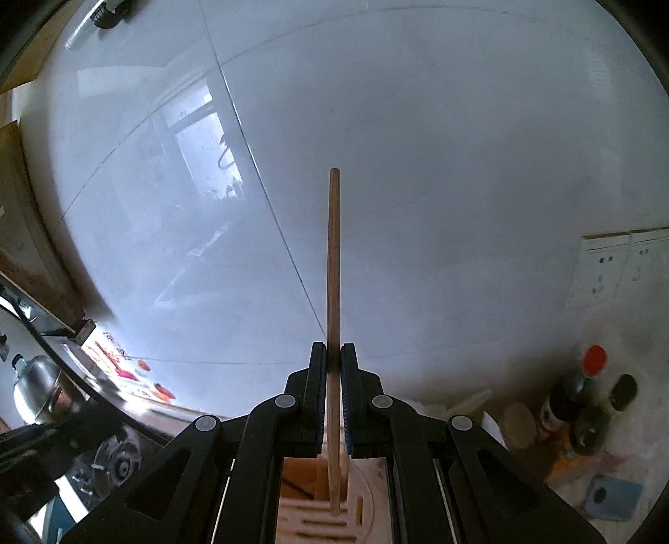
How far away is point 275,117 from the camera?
0.424 feet

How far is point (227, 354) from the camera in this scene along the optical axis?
259 millimetres

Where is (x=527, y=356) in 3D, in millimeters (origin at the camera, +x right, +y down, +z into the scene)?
(221, 85, 228)

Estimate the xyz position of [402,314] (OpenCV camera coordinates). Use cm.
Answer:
(5.6, 2.6, 20.8)

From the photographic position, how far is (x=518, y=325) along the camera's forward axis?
20.1 centimetres

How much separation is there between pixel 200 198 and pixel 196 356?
0.209 metres

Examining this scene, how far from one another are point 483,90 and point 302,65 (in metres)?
0.104

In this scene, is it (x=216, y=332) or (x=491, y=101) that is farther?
(x=216, y=332)

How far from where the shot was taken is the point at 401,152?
0.135m

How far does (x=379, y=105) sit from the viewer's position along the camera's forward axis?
0.119m

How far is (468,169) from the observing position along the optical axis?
0.132 m

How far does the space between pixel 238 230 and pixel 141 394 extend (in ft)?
2.035

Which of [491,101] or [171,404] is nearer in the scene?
[491,101]

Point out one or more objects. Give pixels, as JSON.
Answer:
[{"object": "kettle", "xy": [35, 386]}, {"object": "holder", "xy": [368, 490]}, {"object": "light wooden chopstick", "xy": [333, 260]}]

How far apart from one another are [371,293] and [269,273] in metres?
0.080

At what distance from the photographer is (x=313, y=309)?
8.12 inches

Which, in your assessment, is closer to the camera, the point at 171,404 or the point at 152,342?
the point at 152,342

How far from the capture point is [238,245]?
0.178m
